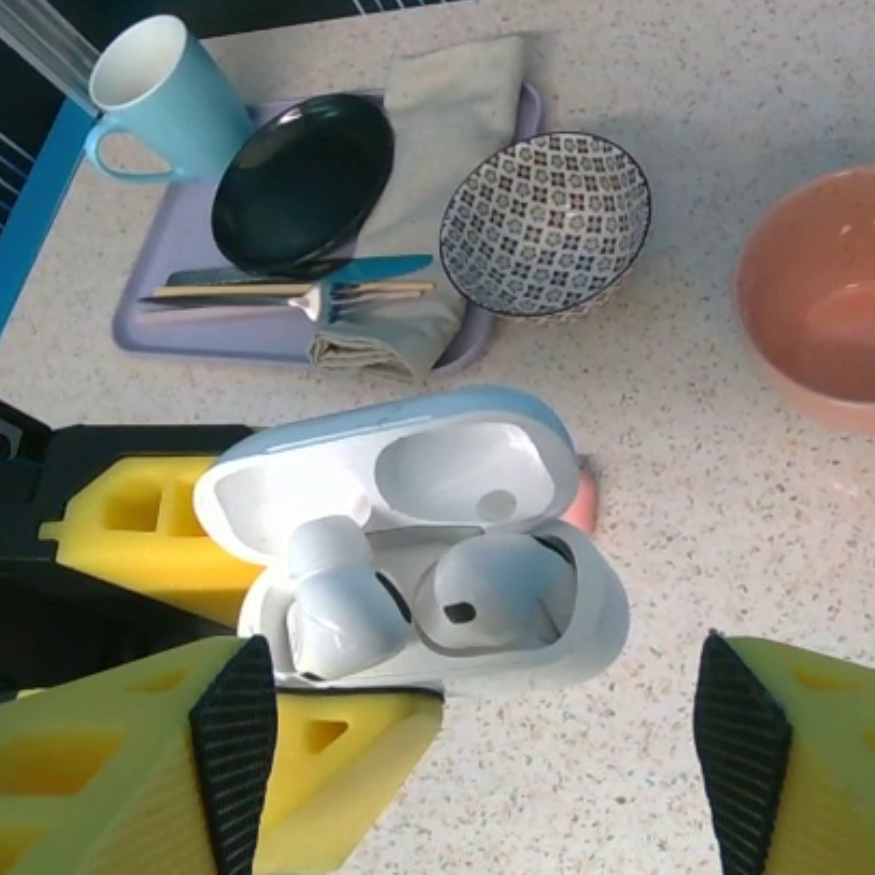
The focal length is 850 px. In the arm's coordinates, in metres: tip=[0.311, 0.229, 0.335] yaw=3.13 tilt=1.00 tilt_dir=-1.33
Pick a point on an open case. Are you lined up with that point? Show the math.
Open case: pixel (576, 626)
Spot straight below the gripper: (763, 781)
Error right in the picture: about 0.003 m
Error up in the picture: about 0.011 m
Picture right, in the arm's axes = (cos(yaw), sin(yaw)) = (cos(3.13), sin(3.13)) = (-1.000, 0.012)
Picture up, in the arm's axes = (-sin(yaw), cos(yaw)) = (-0.012, -1.000)
Move = error right * picture right + error up * picture up = 0.003 * (-1.000, 0.012) + 0.011 * (-0.012, -1.000) = (-0.003, -0.011) m
New position = tip + move = (0.311, 0.229) + (-0.003, -0.011) = (0.308, 0.218) m
Length of the move = sqrt((-0.003)^2 + (-0.011)^2) = 0.011 m
Lined up (within 0.02 m)? 0.011 < 0.02, so yes
